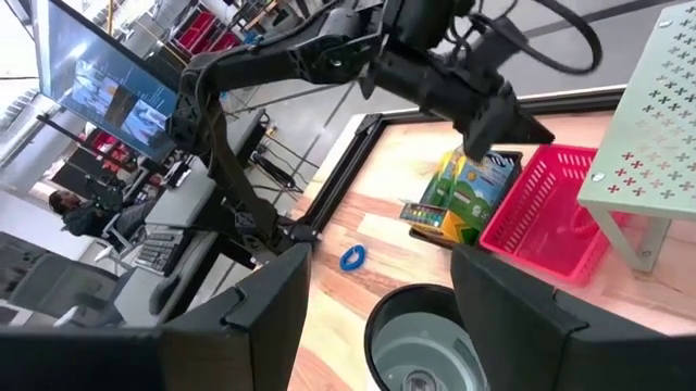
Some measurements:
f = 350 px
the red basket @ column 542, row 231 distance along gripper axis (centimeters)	29.6
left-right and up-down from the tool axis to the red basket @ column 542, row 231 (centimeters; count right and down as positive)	22.9, 13.7
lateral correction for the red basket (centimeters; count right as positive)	22.9
